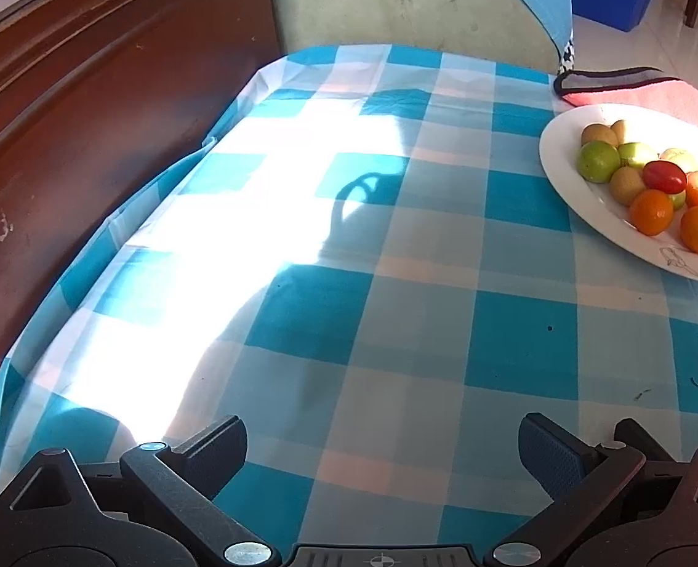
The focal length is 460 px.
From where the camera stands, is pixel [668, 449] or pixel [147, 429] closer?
pixel [668, 449]

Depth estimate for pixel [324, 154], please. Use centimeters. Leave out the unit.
33.7

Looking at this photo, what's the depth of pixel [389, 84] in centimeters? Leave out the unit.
41.2

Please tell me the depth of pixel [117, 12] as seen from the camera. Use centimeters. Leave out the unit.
23.9

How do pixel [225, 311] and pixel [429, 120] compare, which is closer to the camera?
pixel [225, 311]

